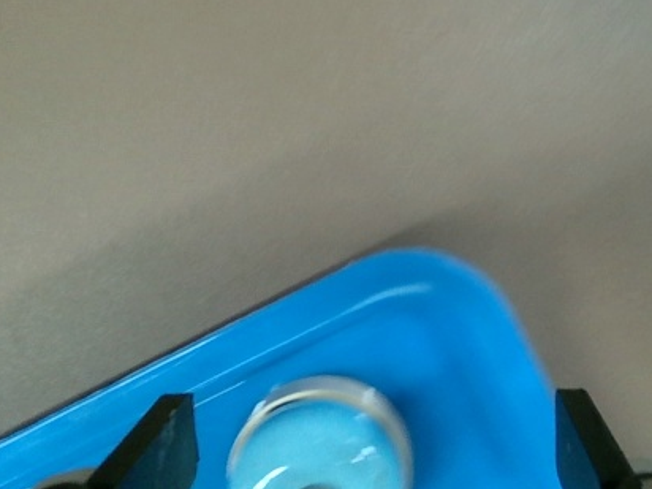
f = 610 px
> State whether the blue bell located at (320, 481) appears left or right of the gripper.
Looks like left.
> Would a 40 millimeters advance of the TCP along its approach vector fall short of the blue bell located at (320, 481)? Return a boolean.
False
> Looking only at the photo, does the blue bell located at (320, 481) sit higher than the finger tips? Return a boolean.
False.
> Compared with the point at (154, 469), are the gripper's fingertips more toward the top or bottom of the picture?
The gripper's fingertips are closer to the top edge than the point at (154, 469).
